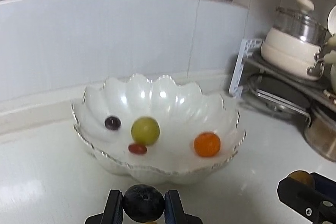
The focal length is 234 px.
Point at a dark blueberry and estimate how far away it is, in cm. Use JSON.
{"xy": [143, 204], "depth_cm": 11.3}
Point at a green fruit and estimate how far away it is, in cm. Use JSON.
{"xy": [145, 130], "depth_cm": 37.9}
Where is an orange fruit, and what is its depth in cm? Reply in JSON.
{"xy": [207, 145], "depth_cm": 36.5}
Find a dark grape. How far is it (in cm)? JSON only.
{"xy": [113, 123], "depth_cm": 41.3}
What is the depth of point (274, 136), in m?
0.474
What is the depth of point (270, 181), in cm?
36.1
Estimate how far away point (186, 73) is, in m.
0.562
